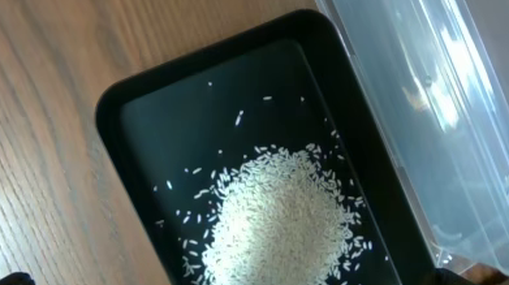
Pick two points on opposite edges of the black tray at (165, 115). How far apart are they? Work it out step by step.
Actual span ≈ 19.0 cm
Edge pixels: (162, 263), (392, 167)
Span in the image = sqrt((392 - 162)^2 + (263 - 167)^2) = 249 px
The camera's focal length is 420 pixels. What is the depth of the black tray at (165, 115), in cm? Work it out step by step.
Distance = focal length * actual span / span in the image = 420 * 19.0 / 249 = 32.0 cm
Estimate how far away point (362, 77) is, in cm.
34.8
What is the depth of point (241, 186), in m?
0.325
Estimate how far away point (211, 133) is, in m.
0.320
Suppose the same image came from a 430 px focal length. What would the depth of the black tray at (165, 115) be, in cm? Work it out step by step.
Distance = focal length * actual span / span in the image = 430 * 19.0 / 249 = 32.8 cm
